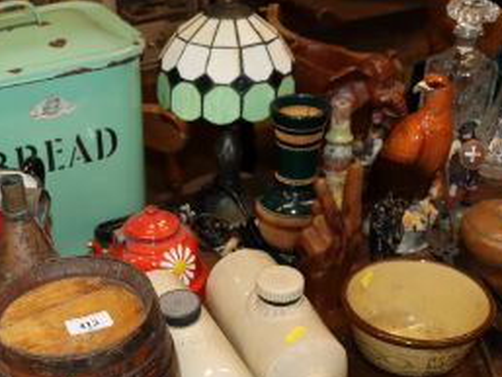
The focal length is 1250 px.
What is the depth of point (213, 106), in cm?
175.7
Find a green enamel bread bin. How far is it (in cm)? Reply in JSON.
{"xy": [32, 108], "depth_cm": 171.3}
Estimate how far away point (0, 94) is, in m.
1.68
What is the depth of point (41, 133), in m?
1.74
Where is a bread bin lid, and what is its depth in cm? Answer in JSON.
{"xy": [12, 47], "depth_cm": 171.4}
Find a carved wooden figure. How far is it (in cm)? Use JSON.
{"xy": [333, 243], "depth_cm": 164.4}
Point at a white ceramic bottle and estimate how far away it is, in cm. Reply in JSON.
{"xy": [206, 364], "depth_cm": 144.5}
